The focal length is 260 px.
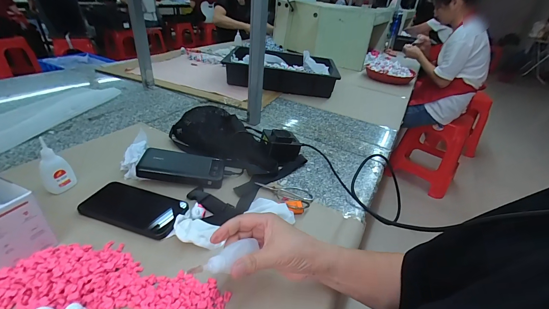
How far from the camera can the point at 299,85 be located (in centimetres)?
98.2

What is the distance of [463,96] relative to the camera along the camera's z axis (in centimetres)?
152.8

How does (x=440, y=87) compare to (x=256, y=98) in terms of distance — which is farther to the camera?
(x=440, y=87)

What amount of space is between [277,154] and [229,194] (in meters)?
0.145

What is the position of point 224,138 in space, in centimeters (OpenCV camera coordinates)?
(-11.2, -3.7, 57.2)

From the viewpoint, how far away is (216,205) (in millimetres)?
441

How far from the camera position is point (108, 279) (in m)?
0.324

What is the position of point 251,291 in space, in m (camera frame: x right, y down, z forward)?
(-0.030, 0.178, 0.331)

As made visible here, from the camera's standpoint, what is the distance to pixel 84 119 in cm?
69.4

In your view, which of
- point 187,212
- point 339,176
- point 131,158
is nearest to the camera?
point 187,212

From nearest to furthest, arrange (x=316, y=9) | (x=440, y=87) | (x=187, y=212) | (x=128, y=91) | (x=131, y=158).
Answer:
(x=187, y=212), (x=131, y=158), (x=128, y=91), (x=440, y=87), (x=316, y=9)

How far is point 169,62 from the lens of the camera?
1.213 m

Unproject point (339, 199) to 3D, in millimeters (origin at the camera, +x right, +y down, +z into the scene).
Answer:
(128, 89, 507)

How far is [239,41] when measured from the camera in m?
1.903

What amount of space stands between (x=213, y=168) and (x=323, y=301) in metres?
0.305

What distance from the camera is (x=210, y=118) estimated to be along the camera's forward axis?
64.5cm

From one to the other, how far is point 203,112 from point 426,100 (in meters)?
1.433

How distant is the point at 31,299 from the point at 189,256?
0.175m

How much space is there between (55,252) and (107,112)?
0.514 m

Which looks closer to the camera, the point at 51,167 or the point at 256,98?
the point at 51,167

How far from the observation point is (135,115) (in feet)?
2.429

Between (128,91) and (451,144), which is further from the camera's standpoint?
(451,144)

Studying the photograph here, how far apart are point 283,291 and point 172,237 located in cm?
18.3
